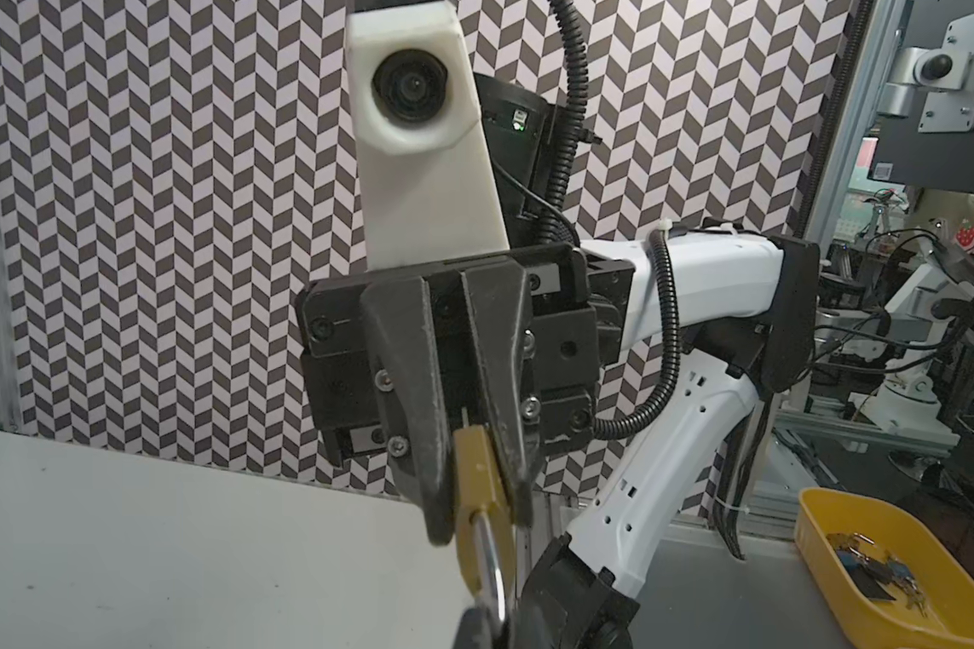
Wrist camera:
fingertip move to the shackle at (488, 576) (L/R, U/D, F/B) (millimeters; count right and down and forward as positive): [+1, -2, +11]
